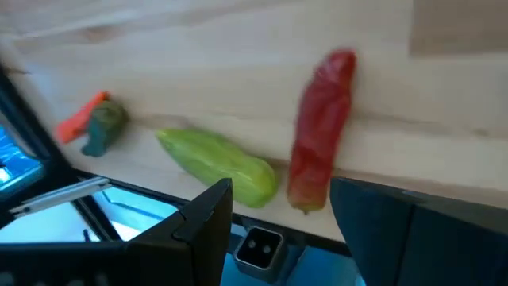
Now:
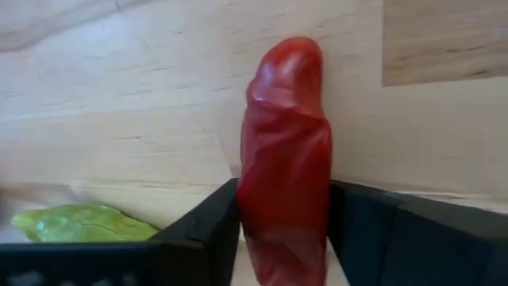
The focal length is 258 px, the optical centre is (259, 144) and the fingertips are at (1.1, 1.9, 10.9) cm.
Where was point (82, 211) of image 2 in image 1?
[199, 134]
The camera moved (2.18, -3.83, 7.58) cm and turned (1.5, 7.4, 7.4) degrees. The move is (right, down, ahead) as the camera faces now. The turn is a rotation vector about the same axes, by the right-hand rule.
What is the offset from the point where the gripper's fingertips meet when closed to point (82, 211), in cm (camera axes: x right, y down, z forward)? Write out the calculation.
In image 1: (199, 134)
Lens distortion: small
Corrected for the turn = (199, 134) rotated by (-1.5, -7.4, -7.4) degrees = (162, 151)
Shift in x = 162 - 82 = 80 px
Pixels from centre = 162 - 259 = -97 px
Depth = (focal length * move right - pixels from centre * move ahead) / shift = (258 * 2.18 - (-97) * 7.58) / 80 = (562.44 - (-735.26)) / 80 = 1297.7 / 80 = 16.2 cm
Right of the camera = (x - centre x) * depth / focal length = (82 - 259) * 16.2 / 258 = -11.1 cm
Down from the camera = (y - centre y) * depth / focal length = (211 - 144) * 16.2 / 258 = 4.2 cm
Offset = (right, down, depth) - fingertips = (-11.1, 4.2, 16.2) - (1.1, 1.9, 10.9) = (-12.2, 2.3, 5.3) cm
Would the fingertips close on that exact spot? no
